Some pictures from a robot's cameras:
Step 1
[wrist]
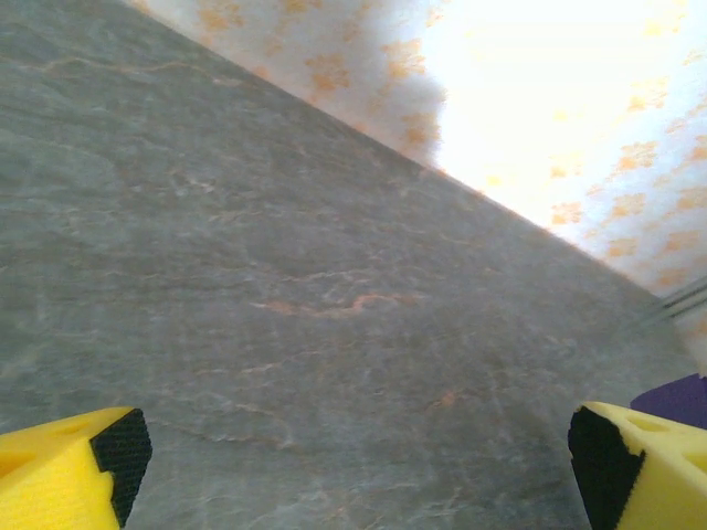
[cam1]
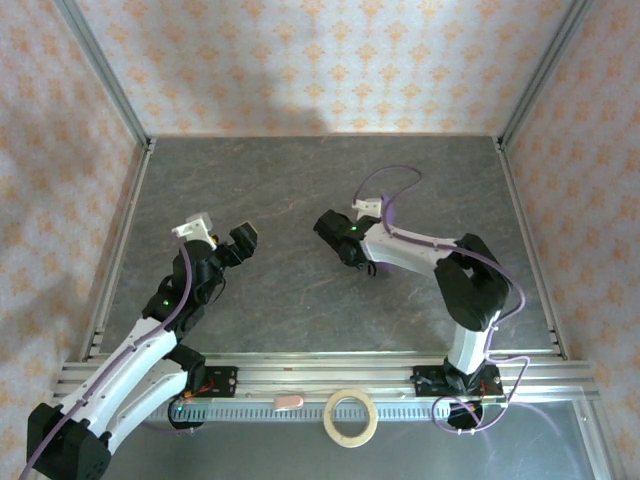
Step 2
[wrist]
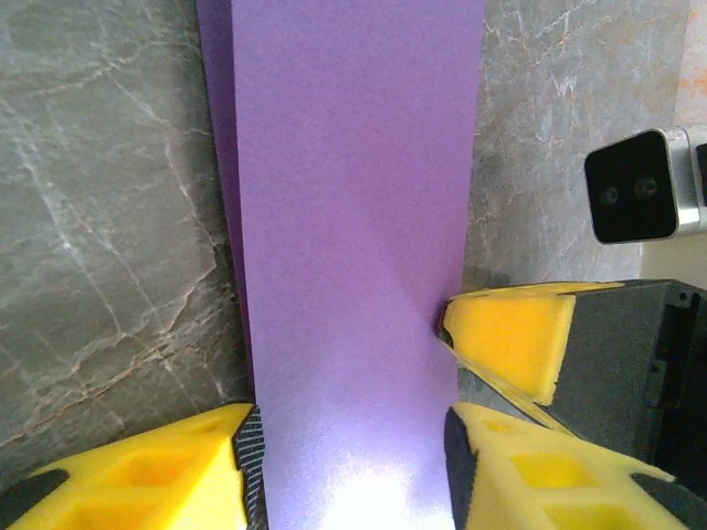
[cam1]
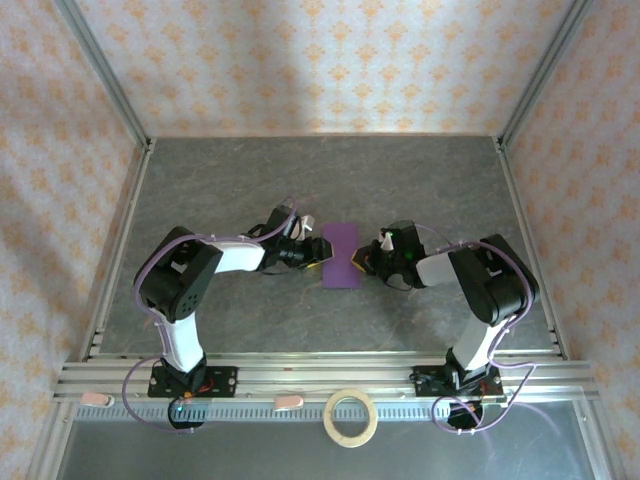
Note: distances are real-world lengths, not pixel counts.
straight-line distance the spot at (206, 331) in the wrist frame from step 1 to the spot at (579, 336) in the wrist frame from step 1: 48 cm.
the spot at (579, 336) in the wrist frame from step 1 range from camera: 56 cm.
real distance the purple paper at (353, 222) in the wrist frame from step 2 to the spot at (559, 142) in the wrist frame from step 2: 16 cm.
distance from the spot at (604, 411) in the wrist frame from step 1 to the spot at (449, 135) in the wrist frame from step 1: 55 cm.
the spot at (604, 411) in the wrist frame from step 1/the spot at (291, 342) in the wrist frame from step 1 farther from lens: The spot at (291, 342) in the wrist frame from step 1.
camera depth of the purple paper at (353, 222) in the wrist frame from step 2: 11 cm.
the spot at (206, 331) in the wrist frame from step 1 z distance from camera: 30 cm.
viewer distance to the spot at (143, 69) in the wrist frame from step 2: 7 cm.
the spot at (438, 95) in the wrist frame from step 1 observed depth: 55 cm.
